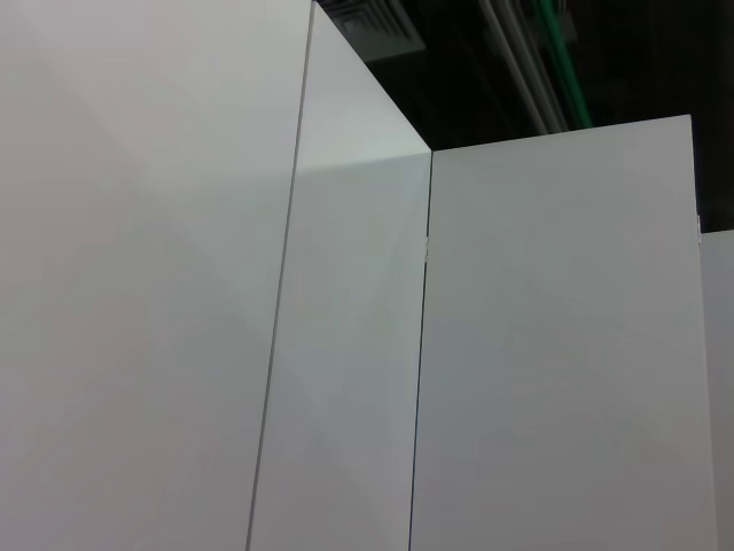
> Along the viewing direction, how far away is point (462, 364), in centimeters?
97.7 centimeters
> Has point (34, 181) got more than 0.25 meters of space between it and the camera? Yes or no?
yes
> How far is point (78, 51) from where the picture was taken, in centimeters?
48.4 centimeters
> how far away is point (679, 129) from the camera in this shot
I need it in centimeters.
98.2 centimeters
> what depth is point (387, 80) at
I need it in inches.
134.3 inches
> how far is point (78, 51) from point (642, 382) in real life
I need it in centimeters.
75.7 centimeters
